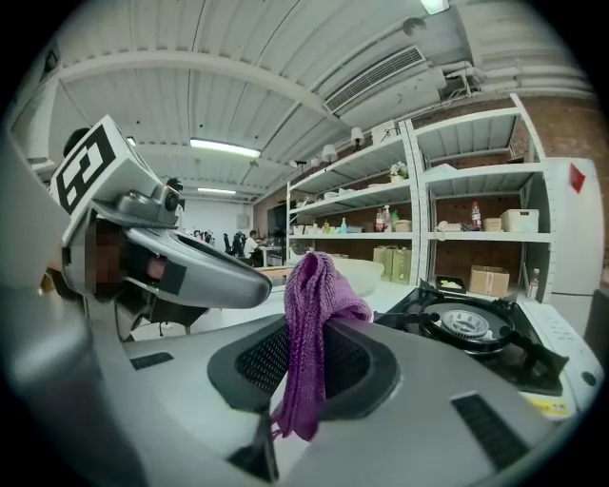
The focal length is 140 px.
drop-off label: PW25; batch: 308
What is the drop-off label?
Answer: PW25
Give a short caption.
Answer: Gripper holding a purple cloth near a stove
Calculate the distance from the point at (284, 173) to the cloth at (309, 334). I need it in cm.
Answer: approx. 438.9 cm
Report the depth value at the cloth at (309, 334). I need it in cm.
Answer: approx. 8.2 cm
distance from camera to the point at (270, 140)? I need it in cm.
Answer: approx. 244.5 cm
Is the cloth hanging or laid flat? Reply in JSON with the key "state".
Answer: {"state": "hanging"}
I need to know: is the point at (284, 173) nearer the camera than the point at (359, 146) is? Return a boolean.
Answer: false
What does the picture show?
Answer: A fisheye view from a gripper holding a purple cloth in a workshop-like room, with a gas stove and white shelves beyond.
